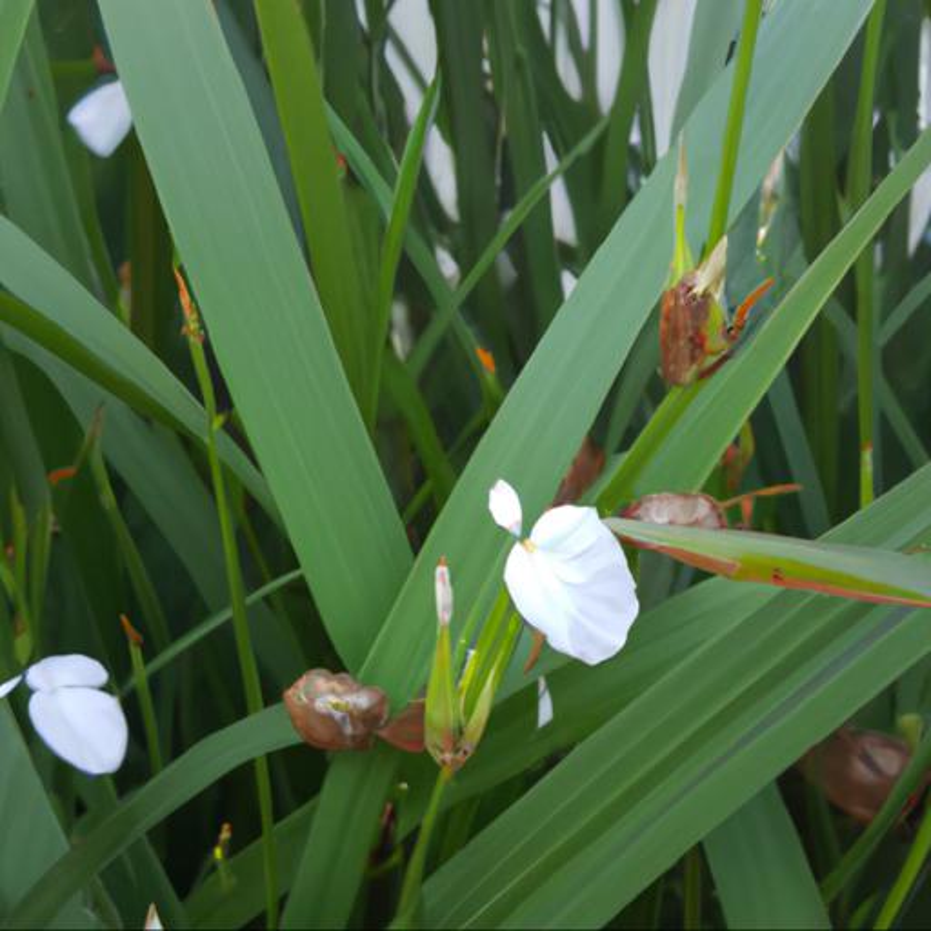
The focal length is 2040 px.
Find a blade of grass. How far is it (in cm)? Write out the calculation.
Position in the image: (562, 415)
Endpoints: (286, 917), (810, 8)
Size in the image = sqrt((810 - 286)**2 + (917 - 8)**2) = 1049 px
Physical size ~ 27.3 cm
Distance = focal length * physical size / size in the image = 2040 * 27.3 / 1049 = 53.1 cm
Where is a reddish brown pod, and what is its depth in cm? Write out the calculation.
Position in the image: (350, 713)
Endpoints: (284, 697), (422, 733)
Size in the image = sqrt((422 - 284)**2 + (733 - 697)**2) = 143 px
Physical size ~ 3.5 cm
Distance = focal length * physical size / size in the image = 2040 * 3.5 / 143 = 49.9 cm
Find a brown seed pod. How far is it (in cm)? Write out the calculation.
Position in the image: (857, 770)
Endpoints: (802, 771), (908, 762)
Size in the image = sqrt((908 - 802)**2 + (771 - 762)**2) = 106 px
Physical size ~ 3.0 cm
Distance = focal length * physical size / size in the image = 2040 * 3.0 / 106 = 57.7 cm
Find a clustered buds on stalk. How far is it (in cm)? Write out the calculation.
Position in the image: (697, 304)
Endpoints: (680, 142), (699, 379)
Size in the image = sqrt((699 - 680)**2 + (379 - 142)**2) = 238 px
Physical size ~ 5.1 cm
Distance = focal length * physical size / size in the image = 2040 * 5.1 / 238 = 43.7 cm
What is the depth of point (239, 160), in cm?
53.8
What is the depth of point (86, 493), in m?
0.642
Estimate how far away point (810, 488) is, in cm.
65.3
